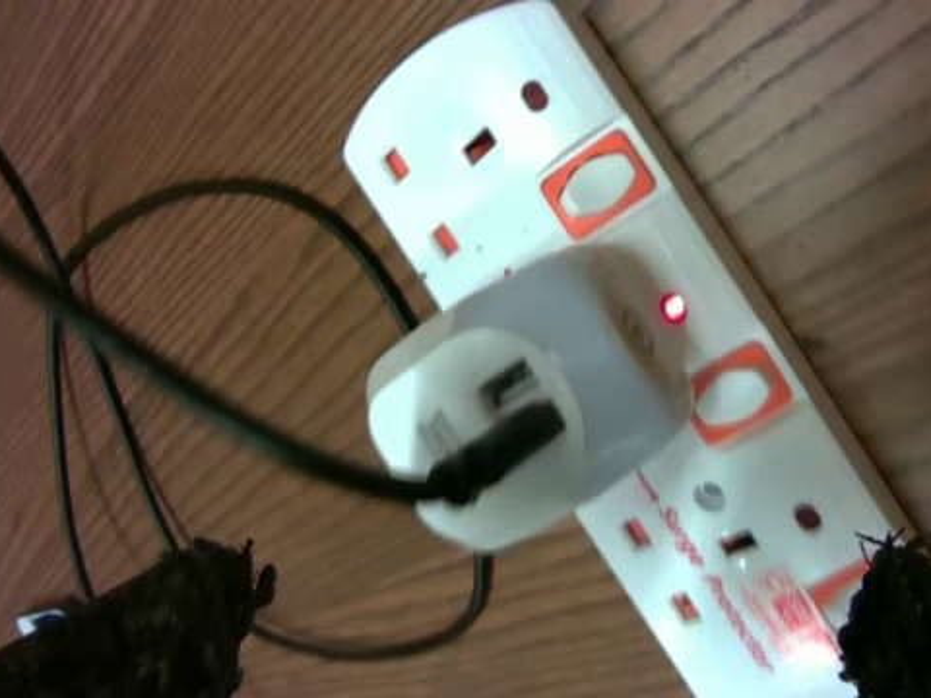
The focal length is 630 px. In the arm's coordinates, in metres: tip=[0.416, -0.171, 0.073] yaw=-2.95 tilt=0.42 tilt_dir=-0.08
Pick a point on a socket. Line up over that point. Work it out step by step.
Socket: pixel (720, 446)
Spot straight below the gripper: (618, 489)
Gap right in the image ≈ 0.014 m
Gap up in the image ≈ -0.003 m
Image right, in the arm's axes = (cos(yaw), sin(yaw)) = (cos(-2.95), sin(-2.95)) = (-0.982, -0.190)
Image up, in the arm's axes = (-sin(yaw), cos(yaw)) = (0.190, -0.982)
Move = gap right × image right + gap up × image up = 0.014 × (-0.982, -0.190) + (-0.003) × (0.190, -0.982) = (-0.014, 0.000) m
Target = tip + move = (0.416, -0.171) + (-0.014, 0.000) = (0.402, -0.171) m
Length of the move = √((-0.014)² + 0.000²) = 0.014 m
Lined up before moving (within 0.02 m)? 0.014 < 0.02, so yes
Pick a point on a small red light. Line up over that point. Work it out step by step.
Small red light: pixel (675, 307)
Spot straight below the gripper: (618, 489)
Gap right in the image ≈ 0.001 m
Gap up in the image ≈ 0.027 m
Image right, in the arm's axes = (cos(yaw), sin(yaw)) = (cos(-2.95), sin(-2.95)) = (-0.982, -0.190)
Image up, in the arm's axes = (-sin(yaw), cos(yaw)) = (0.190, -0.982)
Move = gap right × image right + gap up × image up = 0.001 × (-0.982, -0.190) + 0.027 × (0.190, -0.982) = (0.004, -0.027) m
Target = tip + move = (0.416, -0.171) + (0.004, -0.027) = (0.420, -0.198) m
Length of the move = √(0.004² + (-0.027)²) = 0.027 m
Lined up before moving (within 0.02 m)? 0.027 ≥ 0.02, so no
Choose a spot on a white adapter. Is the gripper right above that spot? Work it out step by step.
White adapter: pixel (547, 398)
Spot straight below the gripper: (618, 489)
Gap right in the image ≈ -0.012 m
Gap up in the image ≈ 0.018 m
Image right, in the arm's axes = (cos(yaw), sin(yaw)) = (cos(-2.95), sin(-2.95)) = (-0.982, -0.190)
Image up, in the arm's axes = (-sin(yaw), cos(yaw)) = (0.190, -0.982)
Move = gap right × image right + gap up × image up = -0.012 × (-0.982, -0.190) + 0.018 × (0.190, -0.982) = (0.015, -0.015) m
Target = tip + move = (0.416, -0.171) + (0.015, -0.015) = (0.431, -0.186) m
Length of the move = √(0.015² + (-0.015)²) = 0.021 m
Lined up (within 0.02 m)? 0.021 ≥ 0.02, so no
